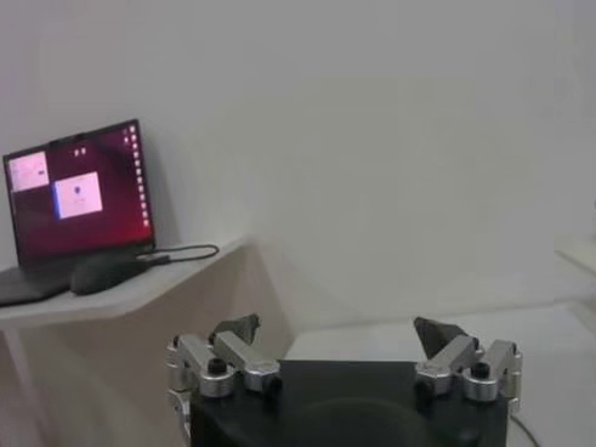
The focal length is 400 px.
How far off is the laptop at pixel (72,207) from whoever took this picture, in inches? Approx. 36 in.
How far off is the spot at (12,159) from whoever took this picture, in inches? Approx. 39 in.
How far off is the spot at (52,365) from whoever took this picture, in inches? Approx. 40 in.
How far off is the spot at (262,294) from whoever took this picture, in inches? Approx. 32 in.
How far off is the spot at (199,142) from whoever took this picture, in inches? Approx. 32 in.
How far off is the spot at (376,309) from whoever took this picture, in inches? Approx. 29 in.
